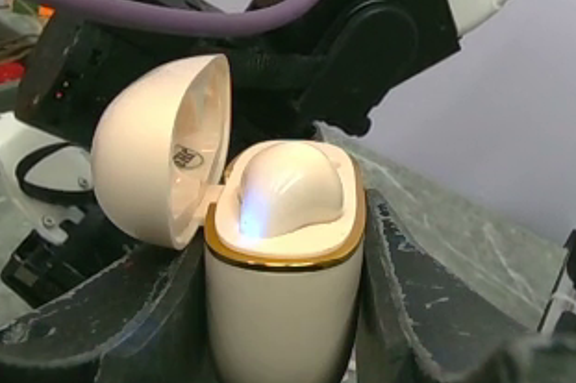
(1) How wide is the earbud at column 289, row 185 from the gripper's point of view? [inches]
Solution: 0.6 inches
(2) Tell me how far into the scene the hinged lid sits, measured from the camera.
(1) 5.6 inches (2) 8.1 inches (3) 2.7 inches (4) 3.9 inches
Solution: 4
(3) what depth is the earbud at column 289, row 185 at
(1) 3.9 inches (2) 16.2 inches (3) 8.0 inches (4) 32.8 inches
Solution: 1
